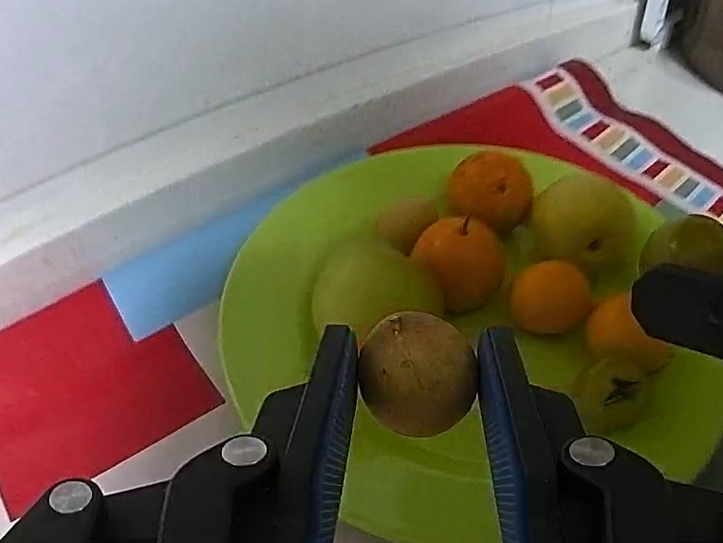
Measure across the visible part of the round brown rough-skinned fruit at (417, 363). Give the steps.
Physical span ~ 2.7 cm
Edges: (417, 310), (417, 438)
Span in the image = 438 - 310 = 128 px
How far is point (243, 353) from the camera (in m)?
0.211
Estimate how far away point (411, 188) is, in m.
0.301
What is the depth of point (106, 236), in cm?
23.9
